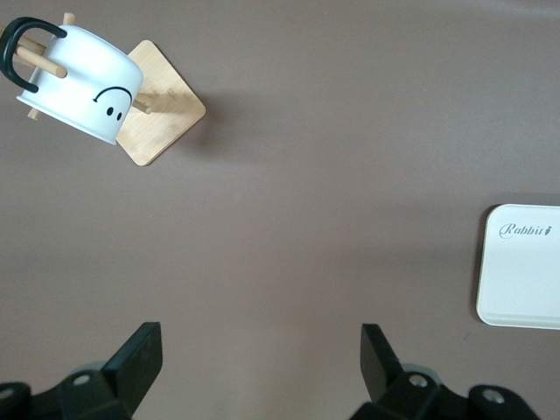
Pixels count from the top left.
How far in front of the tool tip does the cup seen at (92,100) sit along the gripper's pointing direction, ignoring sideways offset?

6.8 inches.

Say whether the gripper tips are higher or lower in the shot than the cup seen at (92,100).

Lower.

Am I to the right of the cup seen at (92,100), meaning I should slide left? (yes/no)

Yes.

